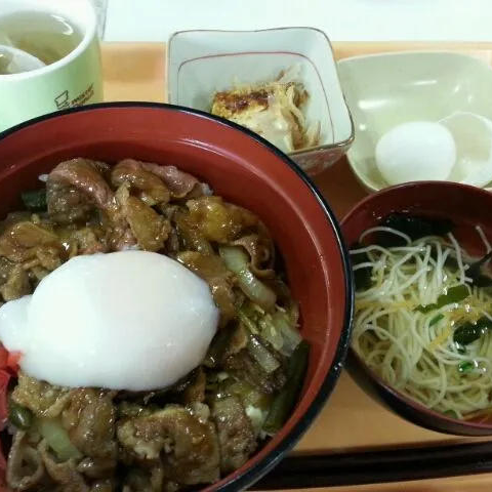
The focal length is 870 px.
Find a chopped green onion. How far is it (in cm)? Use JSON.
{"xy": [288, 390], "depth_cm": 32.0}
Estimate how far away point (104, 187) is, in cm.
34.6
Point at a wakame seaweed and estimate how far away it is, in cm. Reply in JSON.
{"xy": [411, 229], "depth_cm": 40.1}
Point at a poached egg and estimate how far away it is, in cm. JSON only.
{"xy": [112, 323], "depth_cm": 31.2}
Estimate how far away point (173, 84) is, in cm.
41.9
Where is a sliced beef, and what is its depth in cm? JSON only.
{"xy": [173, 444], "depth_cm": 30.4}
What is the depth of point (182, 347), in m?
0.317
